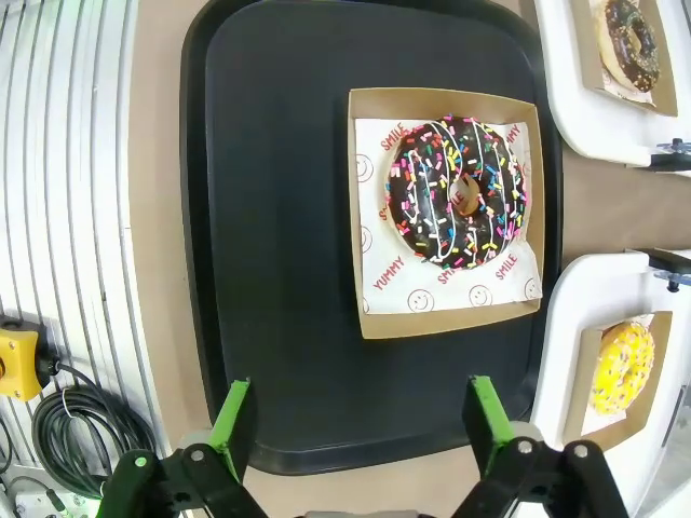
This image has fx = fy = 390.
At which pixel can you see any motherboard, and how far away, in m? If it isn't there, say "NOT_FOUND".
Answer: NOT_FOUND
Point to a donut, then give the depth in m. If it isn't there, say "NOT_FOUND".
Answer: (454,193), 0.22 m
